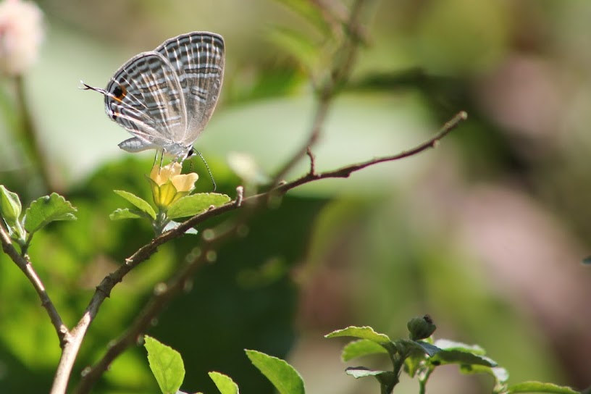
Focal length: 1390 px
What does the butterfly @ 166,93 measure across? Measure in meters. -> 0.016 meters, roughly.
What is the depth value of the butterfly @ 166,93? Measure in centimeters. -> About 22.8 centimeters.
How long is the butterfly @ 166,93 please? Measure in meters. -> 0.024 meters, roughly.
